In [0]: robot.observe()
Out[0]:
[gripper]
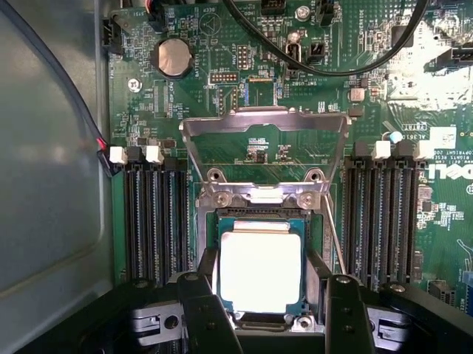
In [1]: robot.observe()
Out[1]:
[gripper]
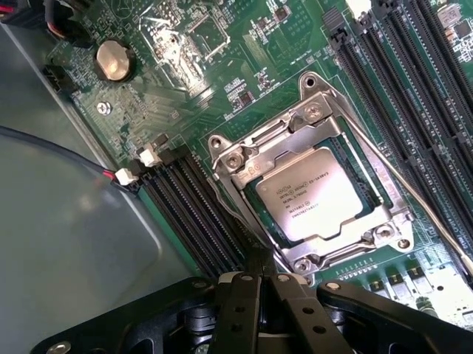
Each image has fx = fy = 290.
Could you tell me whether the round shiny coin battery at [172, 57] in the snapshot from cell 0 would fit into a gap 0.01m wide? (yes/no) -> No.
